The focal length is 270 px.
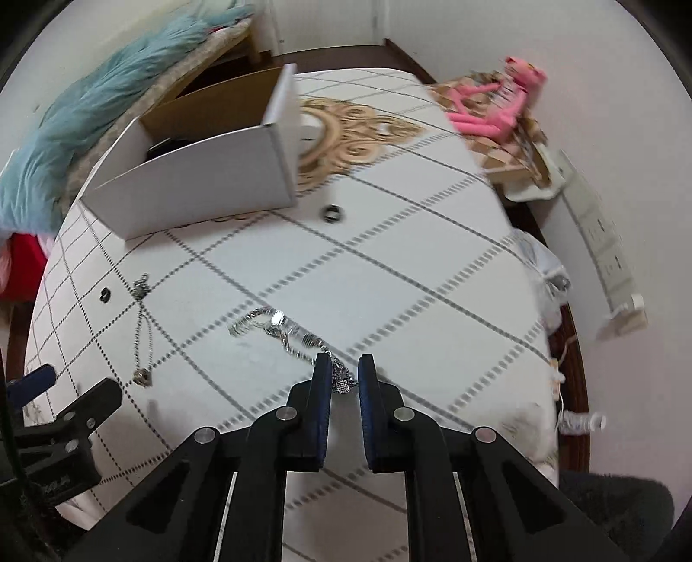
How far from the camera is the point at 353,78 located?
27.6 centimetres

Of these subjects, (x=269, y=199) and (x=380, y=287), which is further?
(x=269, y=199)

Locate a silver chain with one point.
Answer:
(277, 322)

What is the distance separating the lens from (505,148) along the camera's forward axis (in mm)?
531

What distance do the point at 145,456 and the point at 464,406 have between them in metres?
0.20

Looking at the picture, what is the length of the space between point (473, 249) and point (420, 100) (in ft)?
0.70

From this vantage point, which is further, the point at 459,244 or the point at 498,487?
the point at 459,244

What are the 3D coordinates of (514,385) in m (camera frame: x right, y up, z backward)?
(0.097, -0.052, -0.123)

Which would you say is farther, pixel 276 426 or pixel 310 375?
pixel 310 375

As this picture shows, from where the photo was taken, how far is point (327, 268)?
0.524 ft

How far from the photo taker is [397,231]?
168 mm

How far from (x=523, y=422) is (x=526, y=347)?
1.77 inches

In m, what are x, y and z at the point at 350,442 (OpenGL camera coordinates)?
(0.003, -0.075, -0.120)

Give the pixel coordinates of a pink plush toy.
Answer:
(498, 108)

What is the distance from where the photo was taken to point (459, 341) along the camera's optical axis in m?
0.14

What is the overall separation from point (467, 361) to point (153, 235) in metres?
0.25

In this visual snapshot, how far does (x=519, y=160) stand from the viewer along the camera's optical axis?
0.51 metres

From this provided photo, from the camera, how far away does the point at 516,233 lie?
20.85 inches

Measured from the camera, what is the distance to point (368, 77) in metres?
0.28
